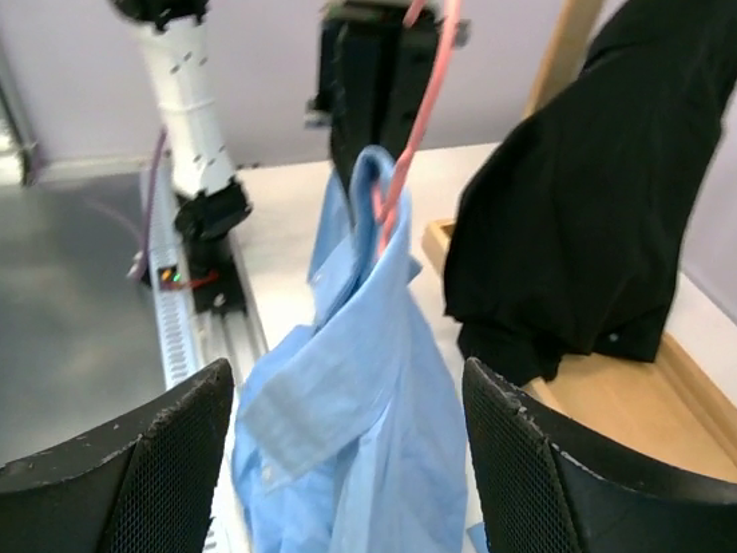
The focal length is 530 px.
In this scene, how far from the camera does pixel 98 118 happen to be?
0.867 m

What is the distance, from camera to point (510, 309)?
0.609 m

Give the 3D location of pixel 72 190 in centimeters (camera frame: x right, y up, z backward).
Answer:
(-48.2, 14.0, -84.5)

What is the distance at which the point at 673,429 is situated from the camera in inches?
26.04

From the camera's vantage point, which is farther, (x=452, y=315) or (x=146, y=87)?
(x=146, y=87)

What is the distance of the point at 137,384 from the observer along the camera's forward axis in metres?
0.612

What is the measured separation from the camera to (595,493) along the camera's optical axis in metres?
0.066

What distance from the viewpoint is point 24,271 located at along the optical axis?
2.344 ft

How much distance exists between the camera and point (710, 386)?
660 millimetres

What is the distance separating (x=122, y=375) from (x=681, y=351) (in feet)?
2.351

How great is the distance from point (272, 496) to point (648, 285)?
493 millimetres

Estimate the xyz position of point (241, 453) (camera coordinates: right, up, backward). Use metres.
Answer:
(-0.135, -0.188, -0.547)

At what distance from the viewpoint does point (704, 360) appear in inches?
29.86

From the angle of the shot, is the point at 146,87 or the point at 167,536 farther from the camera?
the point at 146,87

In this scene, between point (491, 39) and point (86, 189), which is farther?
point (491, 39)

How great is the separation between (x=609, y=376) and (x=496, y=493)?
26.58 inches

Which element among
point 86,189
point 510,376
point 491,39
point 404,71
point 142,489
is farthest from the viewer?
point 491,39

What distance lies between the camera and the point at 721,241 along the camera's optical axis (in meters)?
0.859

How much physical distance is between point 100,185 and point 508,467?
91.7 centimetres

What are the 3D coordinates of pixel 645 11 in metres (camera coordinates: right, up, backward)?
(0.226, 0.216, -0.436)

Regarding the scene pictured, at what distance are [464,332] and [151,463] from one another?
630 millimetres

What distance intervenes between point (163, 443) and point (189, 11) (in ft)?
1.838

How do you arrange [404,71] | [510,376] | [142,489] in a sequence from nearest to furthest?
[142,489] < [404,71] < [510,376]
